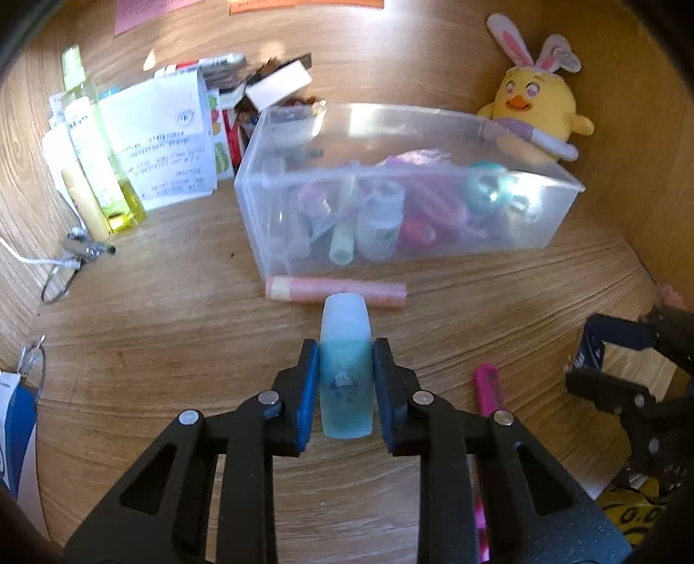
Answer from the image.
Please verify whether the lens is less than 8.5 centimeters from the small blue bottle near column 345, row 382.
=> no
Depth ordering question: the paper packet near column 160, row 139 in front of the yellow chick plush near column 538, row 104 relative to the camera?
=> yes
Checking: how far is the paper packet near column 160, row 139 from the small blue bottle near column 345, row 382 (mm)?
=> Somewhere around 262 millimeters.
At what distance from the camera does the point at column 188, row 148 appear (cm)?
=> 19.9 centimeters, roughly.
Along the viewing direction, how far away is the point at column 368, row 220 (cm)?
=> Roughly 14.5 centimeters.
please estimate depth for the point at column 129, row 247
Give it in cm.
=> Looks like 19.5 centimeters.
